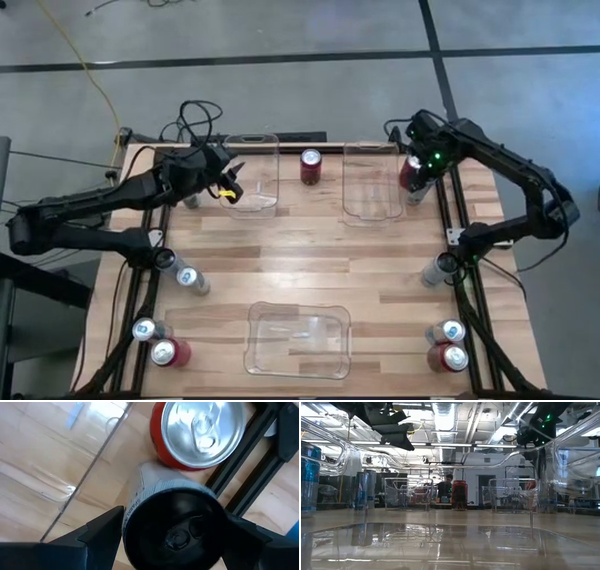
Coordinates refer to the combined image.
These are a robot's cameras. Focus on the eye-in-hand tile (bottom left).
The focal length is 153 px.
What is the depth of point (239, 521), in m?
0.080
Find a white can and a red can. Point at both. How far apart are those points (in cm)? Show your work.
White can: at (163, 493), depth ~ 7.9 cm
Red can: at (198, 432), depth ~ 9.3 cm
Difference across the image ~ 4.3 cm
Depth difference = 9.3 - 7.9 = 1.4 cm
Distance = sqrt(difference across the image**2 + depth difference**2) = sqrt(4.3**2 + 1.4**2) = 4.5 cm
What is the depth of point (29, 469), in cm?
20.5
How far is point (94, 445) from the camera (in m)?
0.205
